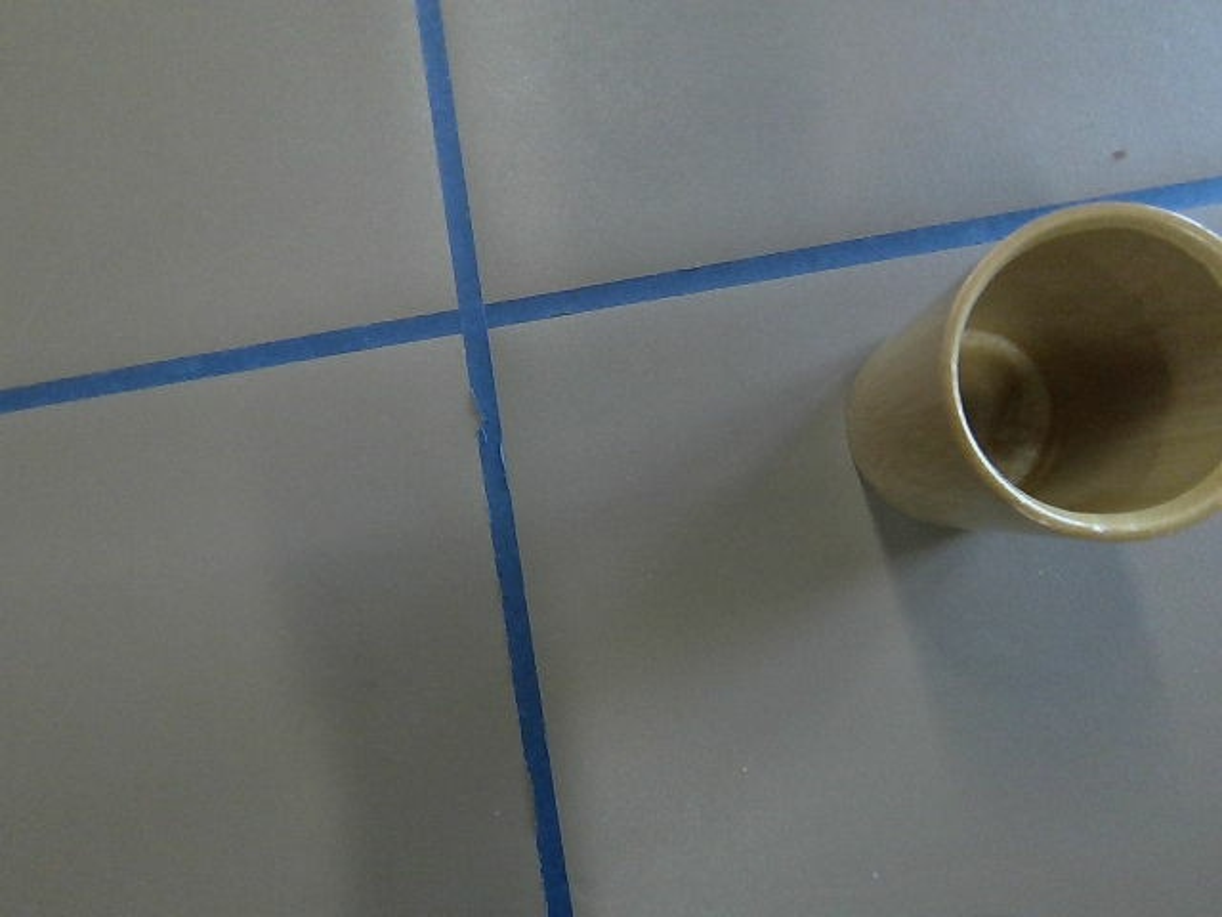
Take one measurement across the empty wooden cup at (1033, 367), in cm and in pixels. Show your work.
Physical span: about 7.7 cm
Edge pixels: (1033, 222), (1033, 532)
Apparent span = 532 - 222 = 310 px
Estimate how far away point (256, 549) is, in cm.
35.9
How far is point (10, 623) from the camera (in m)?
0.365
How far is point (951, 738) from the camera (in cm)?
33.8
